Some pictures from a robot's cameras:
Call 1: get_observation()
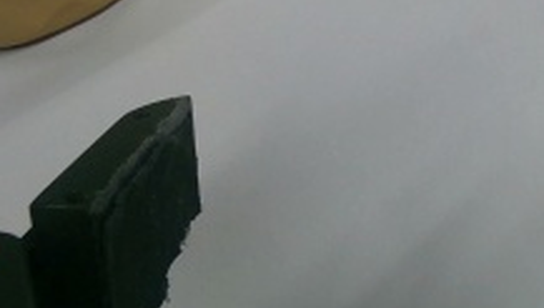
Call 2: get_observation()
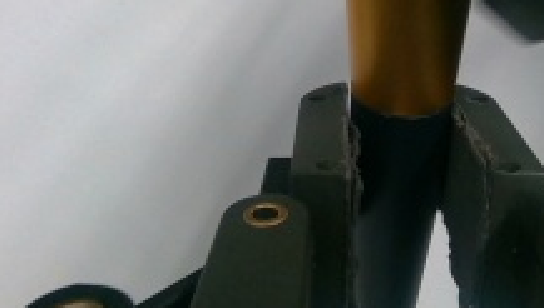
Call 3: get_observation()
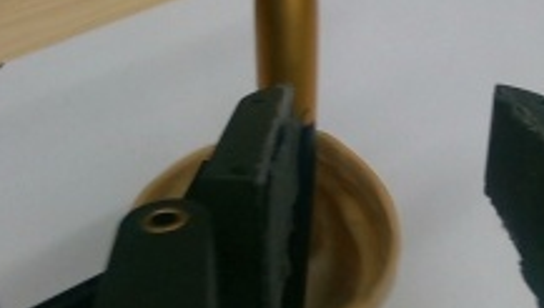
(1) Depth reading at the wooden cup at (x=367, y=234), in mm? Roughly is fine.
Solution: 162 millimetres
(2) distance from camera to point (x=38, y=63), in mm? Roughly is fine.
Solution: 284 millimetres
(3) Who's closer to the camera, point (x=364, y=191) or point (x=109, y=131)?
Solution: point (x=364, y=191)
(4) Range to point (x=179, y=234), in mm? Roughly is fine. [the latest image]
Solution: 70 millimetres
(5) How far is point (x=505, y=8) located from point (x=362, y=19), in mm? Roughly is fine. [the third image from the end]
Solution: 62 millimetres
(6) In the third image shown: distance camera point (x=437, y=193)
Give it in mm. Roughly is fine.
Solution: 244 millimetres
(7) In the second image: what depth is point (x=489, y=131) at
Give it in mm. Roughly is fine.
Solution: 84 millimetres
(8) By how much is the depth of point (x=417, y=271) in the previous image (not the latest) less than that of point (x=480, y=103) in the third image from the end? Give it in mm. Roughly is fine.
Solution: 85 millimetres
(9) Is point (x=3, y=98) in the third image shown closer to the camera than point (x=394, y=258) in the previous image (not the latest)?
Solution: no
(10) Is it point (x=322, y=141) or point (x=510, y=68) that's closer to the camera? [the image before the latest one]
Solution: point (x=322, y=141)
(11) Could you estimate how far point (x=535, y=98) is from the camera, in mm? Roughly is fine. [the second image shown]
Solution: 244 millimetres
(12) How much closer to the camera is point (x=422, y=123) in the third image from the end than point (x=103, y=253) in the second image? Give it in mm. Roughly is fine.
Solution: 32 millimetres
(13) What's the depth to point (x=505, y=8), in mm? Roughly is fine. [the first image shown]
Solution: 219 millimetres
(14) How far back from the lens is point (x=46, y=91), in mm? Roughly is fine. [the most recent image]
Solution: 276 millimetres
